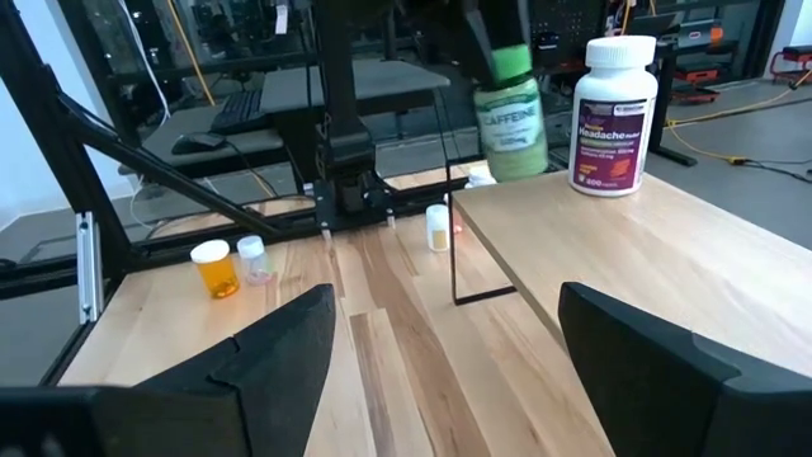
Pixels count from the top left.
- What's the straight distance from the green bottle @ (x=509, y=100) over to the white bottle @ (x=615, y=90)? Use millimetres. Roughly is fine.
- 90 mm
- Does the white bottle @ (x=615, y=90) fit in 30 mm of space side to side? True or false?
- false
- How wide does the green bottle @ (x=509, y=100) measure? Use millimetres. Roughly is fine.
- 53 mm
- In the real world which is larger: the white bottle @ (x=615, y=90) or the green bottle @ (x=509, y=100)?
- the white bottle
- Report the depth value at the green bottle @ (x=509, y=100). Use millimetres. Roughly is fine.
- 338 mm
